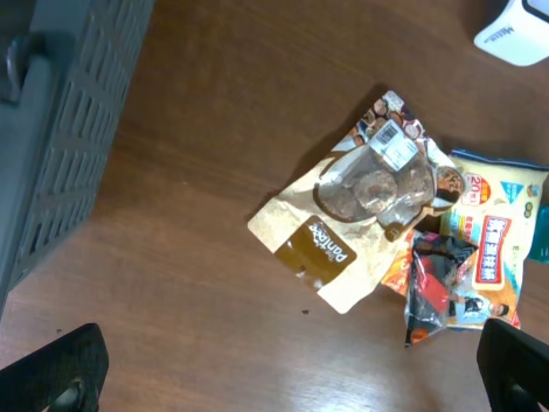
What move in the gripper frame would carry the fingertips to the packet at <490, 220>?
Right 9.3 inches, down 5.6 inches, forward 13.3 inches.
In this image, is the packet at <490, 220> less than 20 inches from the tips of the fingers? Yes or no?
Yes.
